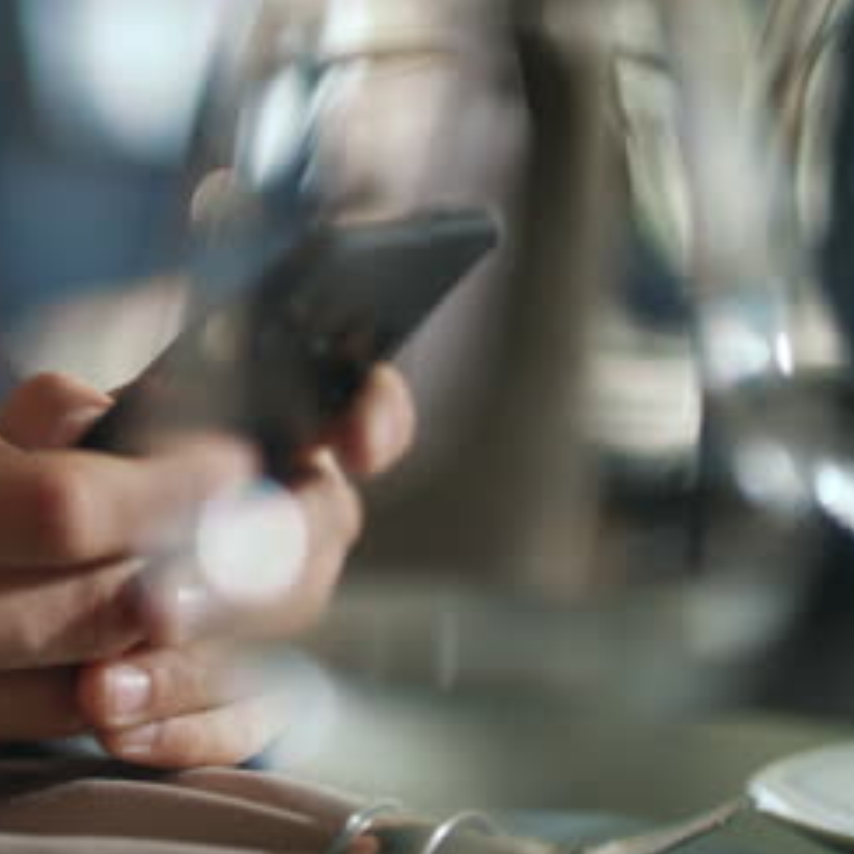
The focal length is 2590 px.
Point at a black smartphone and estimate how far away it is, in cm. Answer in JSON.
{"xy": [295, 330], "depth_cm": 63.6}
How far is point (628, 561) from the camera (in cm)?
63.9
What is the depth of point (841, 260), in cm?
67.9
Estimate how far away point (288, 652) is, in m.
0.67
